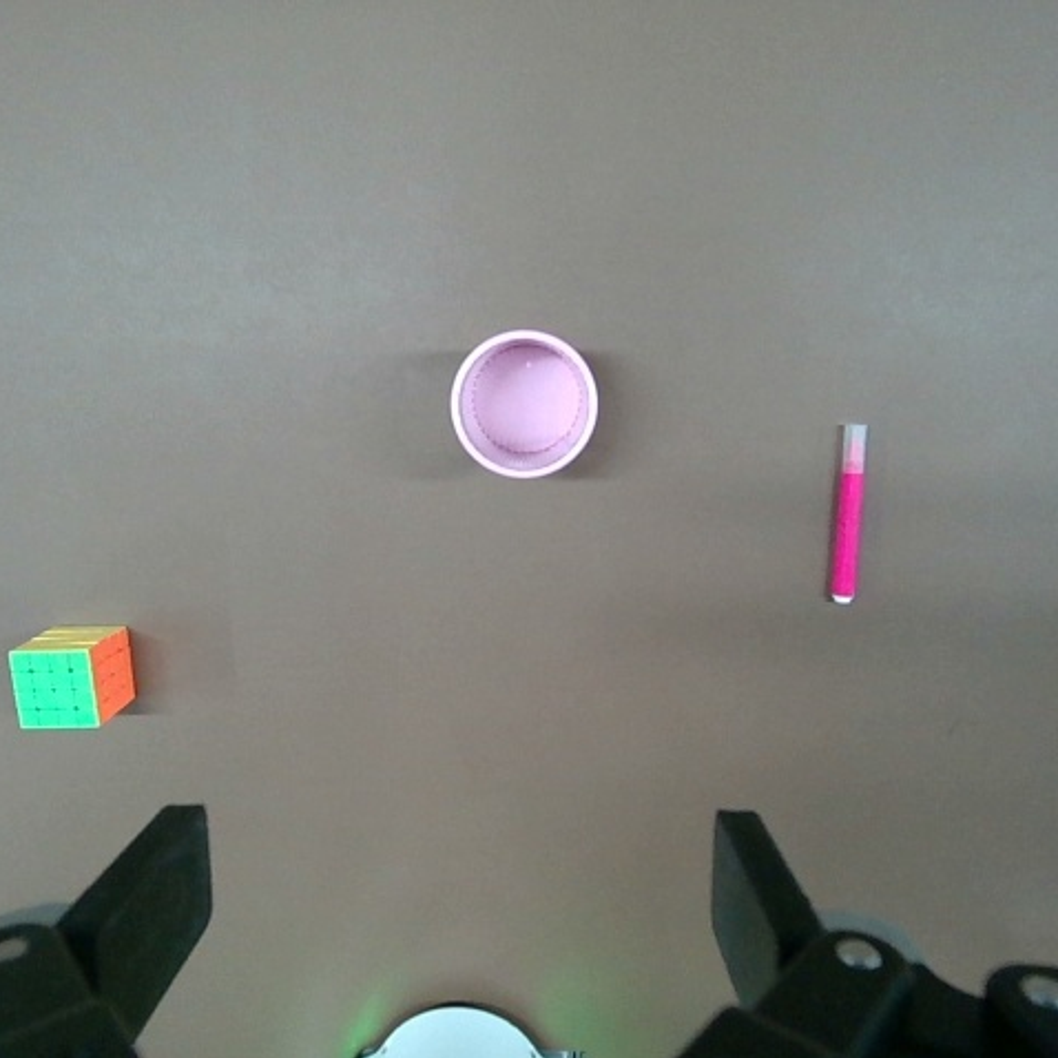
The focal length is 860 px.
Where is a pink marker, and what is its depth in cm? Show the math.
Location: (855, 432)
Edge pixels: (842, 603), (856, 426)
Size in the image = √((856 − 842)² + (603 − 426)²) = 178 px
Actual size ≈ 13.0 cm
Distance from the camera = focal length × actual size ÷ size in the image = 860 × 13.0 ÷ 178 = 62.8 cm
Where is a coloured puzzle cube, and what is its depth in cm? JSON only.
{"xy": [74, 676], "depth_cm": 61.0}
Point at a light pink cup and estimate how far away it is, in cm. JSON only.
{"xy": [525, 392], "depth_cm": 61.3}
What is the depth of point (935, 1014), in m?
0.100
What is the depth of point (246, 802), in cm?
68.9
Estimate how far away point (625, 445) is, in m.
0.626
